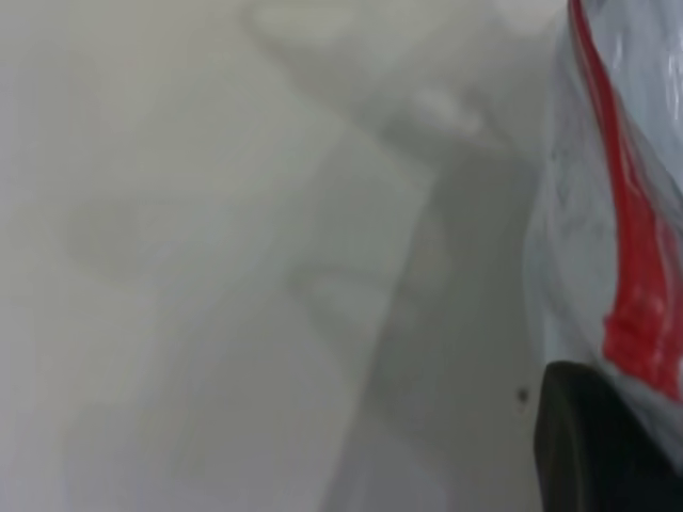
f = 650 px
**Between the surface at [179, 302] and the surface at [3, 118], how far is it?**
102 millimeters

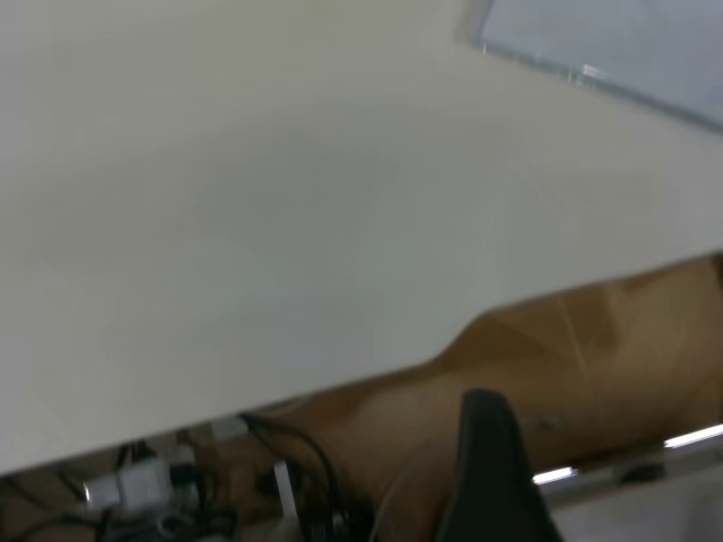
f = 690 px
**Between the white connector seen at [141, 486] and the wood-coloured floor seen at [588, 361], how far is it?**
776 millimeters

